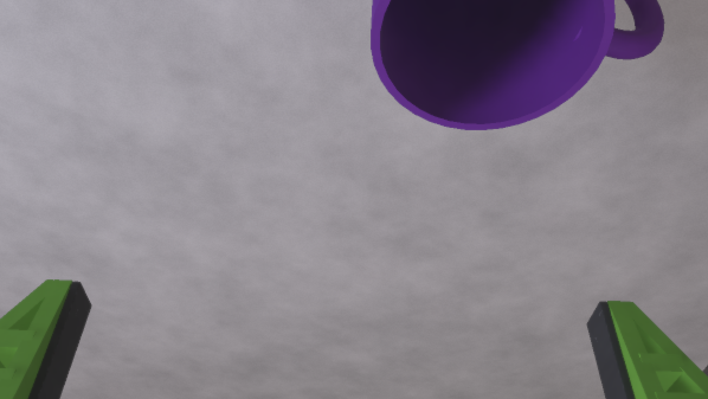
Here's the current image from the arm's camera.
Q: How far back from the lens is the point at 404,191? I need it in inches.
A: 16.6 in
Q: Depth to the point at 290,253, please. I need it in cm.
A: 48.0 cm
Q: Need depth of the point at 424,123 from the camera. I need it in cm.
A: 37.8 cm
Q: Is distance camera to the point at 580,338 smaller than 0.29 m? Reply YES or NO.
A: NO
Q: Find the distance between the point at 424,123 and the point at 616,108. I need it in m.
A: 0.108 m
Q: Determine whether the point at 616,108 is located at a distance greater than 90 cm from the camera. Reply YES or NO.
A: NO
